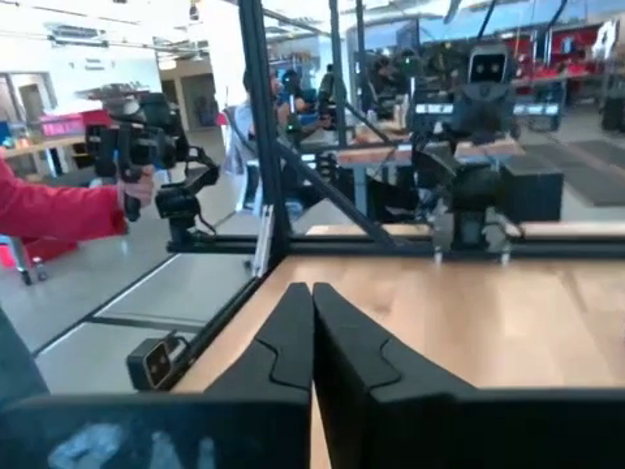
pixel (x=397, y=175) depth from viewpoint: 261.2 centimeters
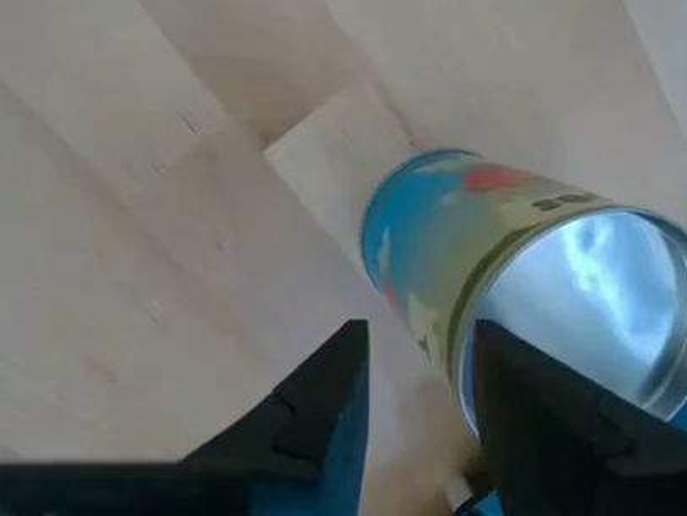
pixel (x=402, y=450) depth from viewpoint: 24.8 centimeters
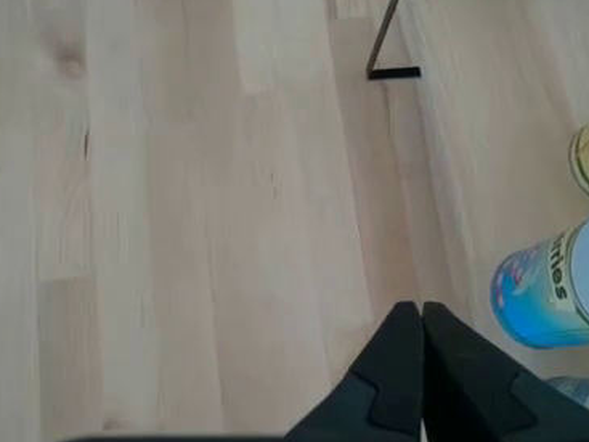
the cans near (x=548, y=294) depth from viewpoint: 26.0 centimeters
